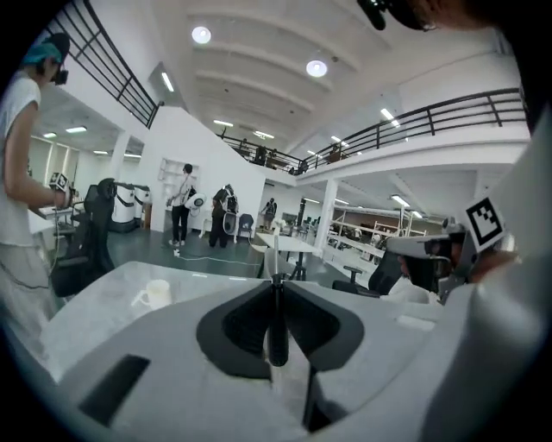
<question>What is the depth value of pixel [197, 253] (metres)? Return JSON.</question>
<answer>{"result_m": 2.271}</answer>
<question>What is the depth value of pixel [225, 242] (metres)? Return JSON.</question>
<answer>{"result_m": 2.912}</answer>
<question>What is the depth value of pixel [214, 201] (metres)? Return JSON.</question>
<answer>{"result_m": 2.661}</answer>
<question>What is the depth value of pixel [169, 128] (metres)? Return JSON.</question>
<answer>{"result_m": 2.636}</answer>
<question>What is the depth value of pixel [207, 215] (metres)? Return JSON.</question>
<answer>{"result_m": 3.422}</answer>
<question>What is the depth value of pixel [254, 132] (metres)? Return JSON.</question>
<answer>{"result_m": 7.215}</answer>
